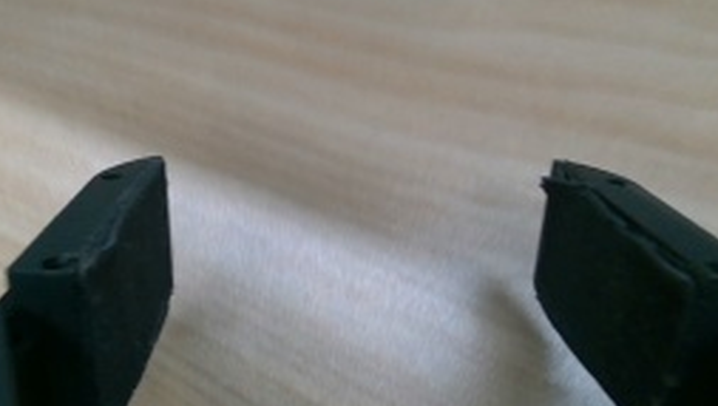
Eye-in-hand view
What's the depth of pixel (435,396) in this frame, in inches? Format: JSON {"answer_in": 4.2}
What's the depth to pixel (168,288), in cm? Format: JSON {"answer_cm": 10.9}
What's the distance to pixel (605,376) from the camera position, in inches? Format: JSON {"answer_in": 3.3}
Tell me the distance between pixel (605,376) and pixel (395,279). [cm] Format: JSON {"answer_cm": 4.2}
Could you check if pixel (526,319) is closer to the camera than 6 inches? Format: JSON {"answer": true}
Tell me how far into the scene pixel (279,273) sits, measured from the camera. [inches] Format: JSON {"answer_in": 4.5}
